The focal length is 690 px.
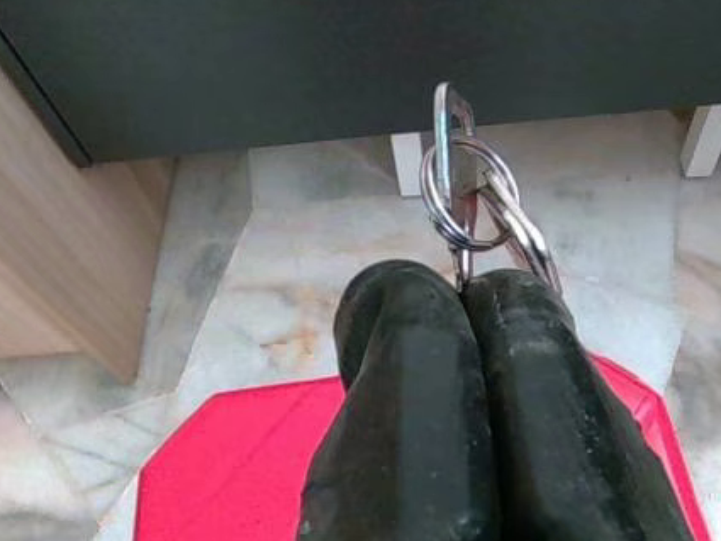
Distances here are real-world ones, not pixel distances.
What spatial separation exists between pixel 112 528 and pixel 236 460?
51.7 centimetres

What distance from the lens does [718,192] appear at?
86.8 centimetres

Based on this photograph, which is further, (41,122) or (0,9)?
(41,122)

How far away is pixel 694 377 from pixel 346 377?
0.77 m

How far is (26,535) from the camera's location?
768mm

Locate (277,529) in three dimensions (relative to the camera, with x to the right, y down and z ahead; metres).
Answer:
(-0.036, 0.114, 0.300)

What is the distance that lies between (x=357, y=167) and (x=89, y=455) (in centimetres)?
50.7

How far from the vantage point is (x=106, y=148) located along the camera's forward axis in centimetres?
74.3

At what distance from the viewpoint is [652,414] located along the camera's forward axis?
30.6cm

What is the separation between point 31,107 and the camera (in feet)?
2.28

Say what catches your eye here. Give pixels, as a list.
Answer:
- silver key ring (469, 204)

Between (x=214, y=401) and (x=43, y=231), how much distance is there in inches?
17.28

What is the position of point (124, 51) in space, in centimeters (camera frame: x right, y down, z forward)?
(-21.0, -19.6, 63.9)

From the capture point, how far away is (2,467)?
0.82 meters

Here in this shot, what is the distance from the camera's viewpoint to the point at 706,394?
2.390 ft

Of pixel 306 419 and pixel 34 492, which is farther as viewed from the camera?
pixel 34 492

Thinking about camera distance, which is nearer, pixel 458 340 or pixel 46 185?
pixel 458 340

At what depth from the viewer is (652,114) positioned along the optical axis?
3.138 ft
